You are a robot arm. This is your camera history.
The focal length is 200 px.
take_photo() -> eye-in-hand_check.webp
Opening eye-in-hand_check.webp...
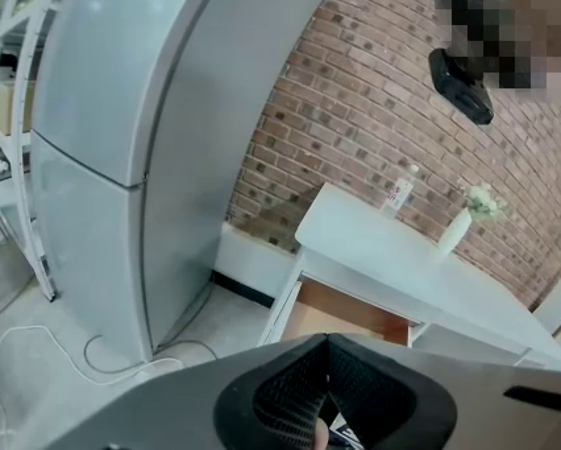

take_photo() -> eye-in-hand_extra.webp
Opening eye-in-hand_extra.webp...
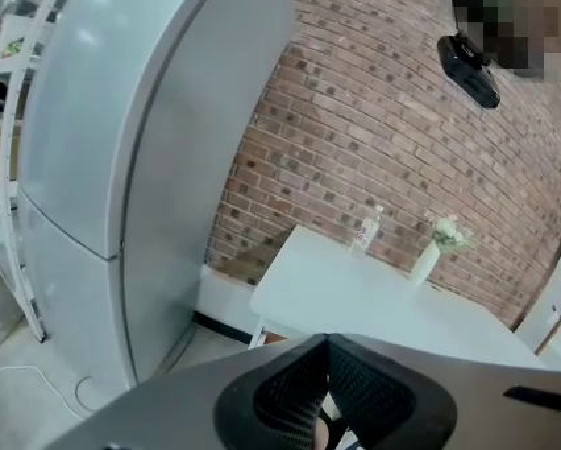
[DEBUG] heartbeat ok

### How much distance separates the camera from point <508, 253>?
approximately 67.1 centimetres

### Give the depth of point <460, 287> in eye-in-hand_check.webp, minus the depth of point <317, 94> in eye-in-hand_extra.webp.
-34.4 centimetres

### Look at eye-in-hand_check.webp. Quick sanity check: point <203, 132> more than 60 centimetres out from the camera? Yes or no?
no

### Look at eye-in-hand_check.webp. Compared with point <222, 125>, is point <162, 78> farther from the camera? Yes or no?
no

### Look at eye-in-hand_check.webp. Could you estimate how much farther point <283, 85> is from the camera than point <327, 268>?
approximately 37.4 centimetres

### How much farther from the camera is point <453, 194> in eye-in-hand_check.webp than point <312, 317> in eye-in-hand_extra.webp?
32.7 centimetres

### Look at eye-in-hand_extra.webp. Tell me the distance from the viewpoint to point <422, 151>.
approximately 68.8 centimetres

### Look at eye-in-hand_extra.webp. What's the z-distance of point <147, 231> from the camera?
approximately 45.2 centimetres

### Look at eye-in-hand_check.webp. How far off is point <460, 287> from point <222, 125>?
approximately 77.5 centimetres

